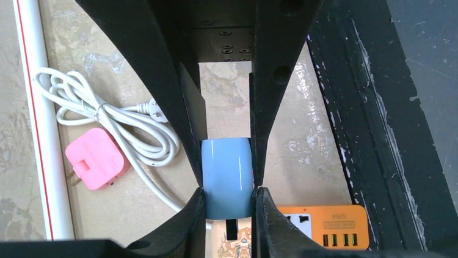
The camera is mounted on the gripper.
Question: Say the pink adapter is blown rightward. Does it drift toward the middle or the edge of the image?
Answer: the middle

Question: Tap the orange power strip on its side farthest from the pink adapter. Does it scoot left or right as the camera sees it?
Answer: left

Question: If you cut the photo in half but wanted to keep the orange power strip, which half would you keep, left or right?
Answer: right

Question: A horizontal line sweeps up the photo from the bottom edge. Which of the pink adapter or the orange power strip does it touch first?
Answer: the orange power strip

